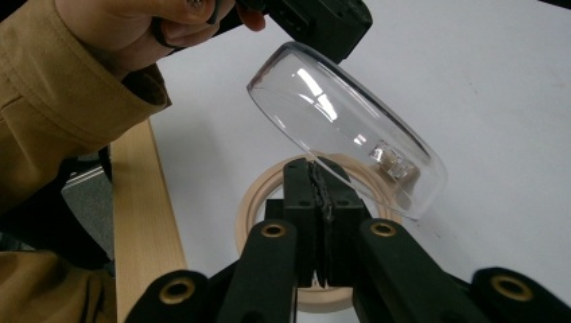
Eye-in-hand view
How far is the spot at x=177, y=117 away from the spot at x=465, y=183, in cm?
30.3cm.
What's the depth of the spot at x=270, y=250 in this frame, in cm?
6.2cm.
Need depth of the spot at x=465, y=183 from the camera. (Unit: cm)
23.3cm.
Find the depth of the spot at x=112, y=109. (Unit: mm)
216mm.
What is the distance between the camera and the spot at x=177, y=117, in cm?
34.6cm.
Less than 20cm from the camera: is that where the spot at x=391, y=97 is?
No.
